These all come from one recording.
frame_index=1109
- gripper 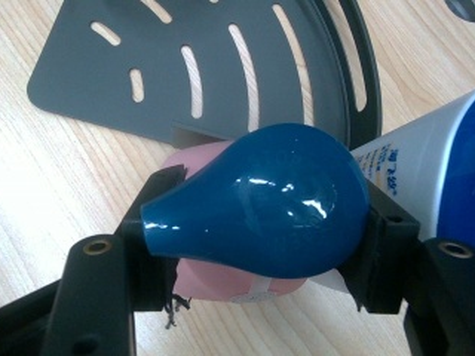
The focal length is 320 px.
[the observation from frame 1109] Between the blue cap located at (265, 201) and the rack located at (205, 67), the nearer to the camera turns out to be the blue cap.
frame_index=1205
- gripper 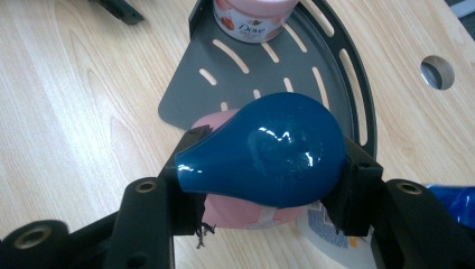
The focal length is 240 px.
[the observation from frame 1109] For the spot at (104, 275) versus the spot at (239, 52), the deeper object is the spot at (239, 52).
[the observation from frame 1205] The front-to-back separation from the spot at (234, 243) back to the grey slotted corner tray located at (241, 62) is 0.04 metres.
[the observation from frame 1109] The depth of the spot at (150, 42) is 0.22 metres.
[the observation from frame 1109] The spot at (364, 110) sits 0.21 metres from the camera.
